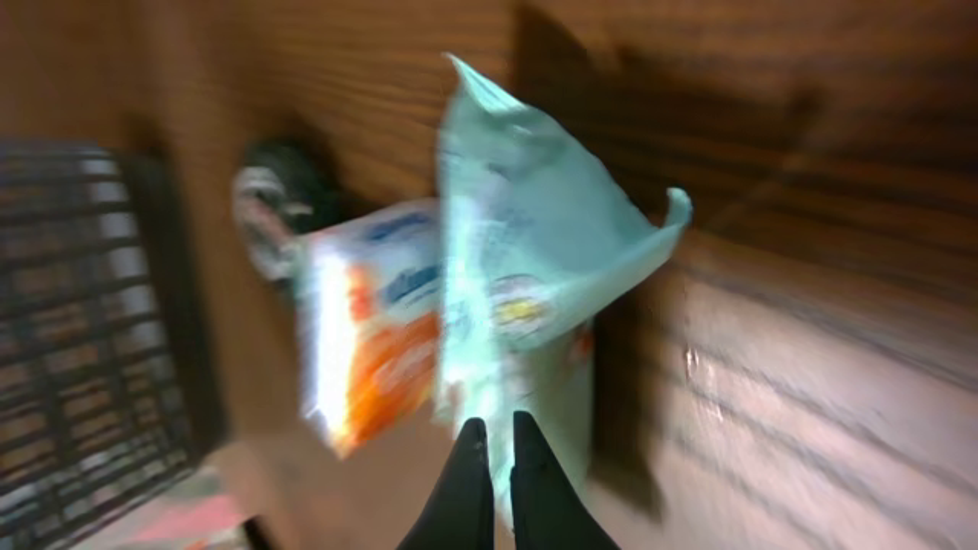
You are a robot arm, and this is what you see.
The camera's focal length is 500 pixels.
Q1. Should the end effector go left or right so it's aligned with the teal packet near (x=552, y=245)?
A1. right

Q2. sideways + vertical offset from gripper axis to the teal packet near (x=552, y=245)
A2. right 1.4 cm, then up 3.4 cm

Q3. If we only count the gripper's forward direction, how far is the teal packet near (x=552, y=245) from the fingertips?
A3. 2.2 cm

